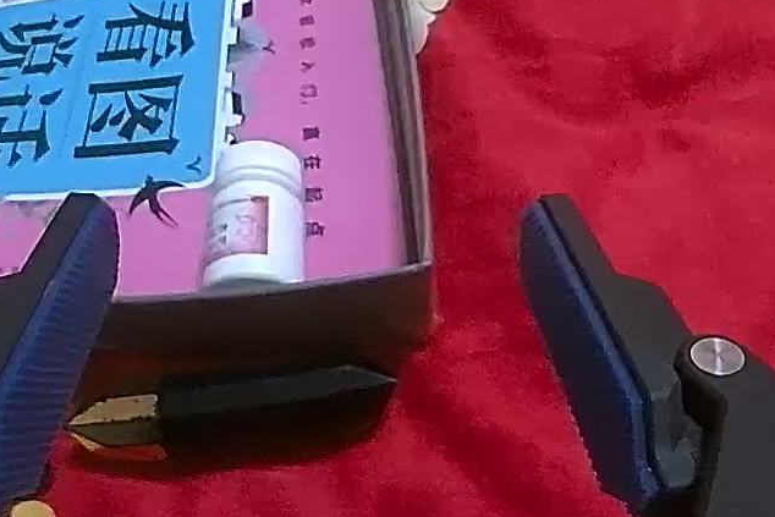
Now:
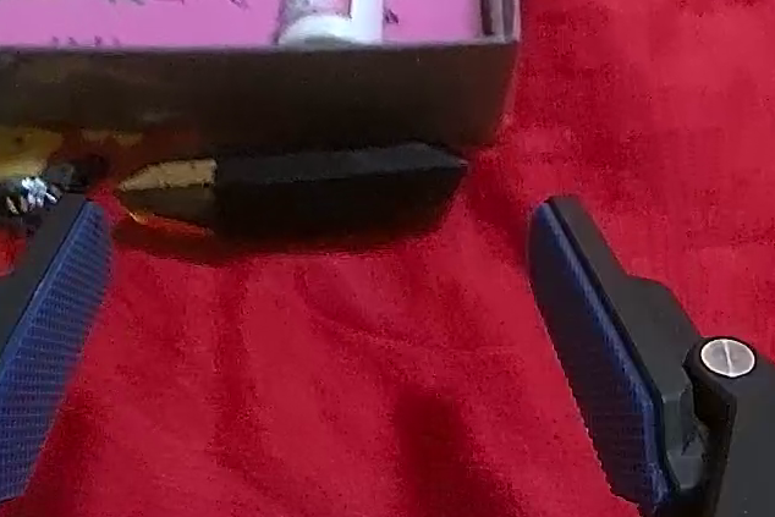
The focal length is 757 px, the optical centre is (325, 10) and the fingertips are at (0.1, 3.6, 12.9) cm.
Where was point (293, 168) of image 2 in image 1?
[230, 397]
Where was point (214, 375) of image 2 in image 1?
out of view
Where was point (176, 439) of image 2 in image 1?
out of view
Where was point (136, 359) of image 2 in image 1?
out of view
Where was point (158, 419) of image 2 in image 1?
out of view
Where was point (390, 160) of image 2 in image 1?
[321, 384]
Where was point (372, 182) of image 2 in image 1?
[305, 406]
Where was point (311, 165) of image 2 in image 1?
[246, 393]
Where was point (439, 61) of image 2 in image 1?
[356, 293]
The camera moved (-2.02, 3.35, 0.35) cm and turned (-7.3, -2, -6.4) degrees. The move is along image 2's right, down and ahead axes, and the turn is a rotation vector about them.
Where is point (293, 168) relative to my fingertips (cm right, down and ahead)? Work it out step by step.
Match in image 1: (230, 397)
Lens distortion: too large to triangulate
Depth by eye: about 17.8 cm
Right of the camera = (x - centre x) * depth / focal length = (293 - 325) * 17.8 / 757 = -0.8 cm
Down from the camera = (y - centre y) * depth / focal length = (168 - 10) * 17.8 / 757 = 3.7 cm
Offset = (right, down, depth) - fingertips = (-0.8, 3.7, 17.8) - (0.1, 3.6, 12.9) = (-0.9, 0.1, 4.9) cm
Is that point where the fingertips would close? no
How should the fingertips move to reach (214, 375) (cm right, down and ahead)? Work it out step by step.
Match in image 1: out of view, so can't triangulate
Depth by eye: about 15.6 cm
Right of the camera: about -2.5 cm
Down from the camera: about 8.3 cm
Offset = (right, down, depth) - fingertips = (-2.5, 8.3, 15.6) - (0.1, 3.6, 12.9) = (-2.6, 4.7, 2.7) cm
Is that point where the fingertips would close? no
